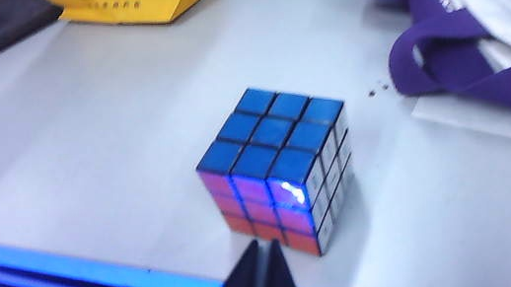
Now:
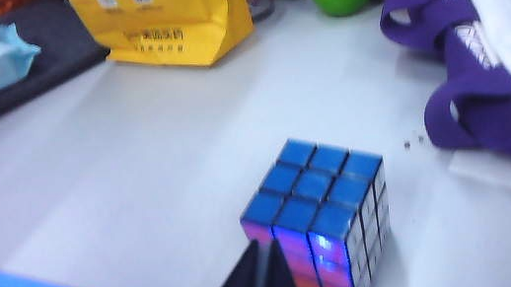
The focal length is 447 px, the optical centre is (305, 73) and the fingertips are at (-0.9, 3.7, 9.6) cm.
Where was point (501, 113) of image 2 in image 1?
[464, 56]
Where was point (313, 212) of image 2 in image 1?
[272, 158]
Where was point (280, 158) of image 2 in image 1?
[239, 107]
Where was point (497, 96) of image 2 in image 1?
[460, 38]
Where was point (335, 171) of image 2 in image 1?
[296, 116]
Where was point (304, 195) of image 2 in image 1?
[263, 142]
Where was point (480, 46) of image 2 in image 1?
out of view
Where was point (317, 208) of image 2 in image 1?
[276, 153]
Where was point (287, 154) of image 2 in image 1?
[246, 102]
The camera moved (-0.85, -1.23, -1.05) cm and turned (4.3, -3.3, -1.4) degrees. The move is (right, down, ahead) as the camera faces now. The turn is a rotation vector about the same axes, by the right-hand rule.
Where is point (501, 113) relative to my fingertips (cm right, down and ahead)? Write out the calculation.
Match in image 1: (464, 56)
Lens distortion: small
With the camera's turn undone = (464, 56) rotated by (-4.3, 3.3, 1.4) degrees = (494, 94)
Disparity in y = 94 - 113 = -19 px
Pixels from centre = 94 - 73 = 21 px
Depth = (focal length * move down - pixels from centre * move ahead) / disparity = (447 * (-1.23) - 21 * (-1.05)) / (-19) = (-549.81 - (-22.05)) / (-19) = -527.76 / (-19) = 27.8 cm
Right of the camera = (x - centre x) * depth / focal length = (501 - 305) * 27.8 / 447 = 12.2 cm
Down from the camera = (y - centre y) * depth / focal length = (113 - 73) * 27.8 / 447 = 2.5 cm
Offset = (right, down, depth) - fingertips = (12.2, 2.5, 27.8) - (-0.9, 3.7, 9.6) = (13.1, -1.2, 18.2) cm
Between the fingers? no
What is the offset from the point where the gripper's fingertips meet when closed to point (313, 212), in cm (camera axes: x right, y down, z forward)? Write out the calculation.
Match in image 1: (272, 158)
Lens distortion: small
With the camera's turn undone = (272, 158) rotated by (-4.3, 3.3, 1.4) degrees = (295, 193)
Disparity in y = 193 - 212 = -19 px
Pixels from centre = 193 - 73 = 120 px
Depth = (focal length * move down - pixels from centre * move ahead) / disparity = (447 * (-1.23) - 120 * (-1.05)) / (-19) = (-549.81 - (-126)) / (-19) = -423.81 / (-19) = 22.3 cm
Right of the camera = (x - centre x) * depth / focal length = (313 - 305) * 22.3 / 447 = 0.4 cm
Down from the camera = (y - centre y) * depth / focal length = (212 - 73) * 22.3 / 447 = 6.9 cm
Offset = (right, down, depth) - fingertips = (0.4, 6.9, 22.3) - (-0.9, 3.7, 9.6) = (1.3, 3.2, 12.7) cm
Between the fingers? no
